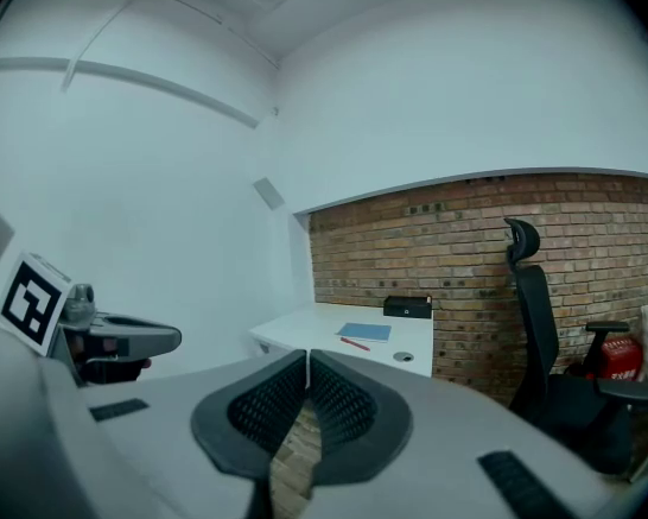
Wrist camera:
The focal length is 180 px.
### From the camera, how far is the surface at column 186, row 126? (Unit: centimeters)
72 cm.

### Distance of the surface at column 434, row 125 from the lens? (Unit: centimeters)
71 cm.

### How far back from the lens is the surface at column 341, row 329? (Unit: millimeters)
787 mm.

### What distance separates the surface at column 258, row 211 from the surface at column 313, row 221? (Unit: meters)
0.41 m.

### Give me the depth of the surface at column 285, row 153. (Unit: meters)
1.21 m.

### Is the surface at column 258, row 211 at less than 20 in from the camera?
No.

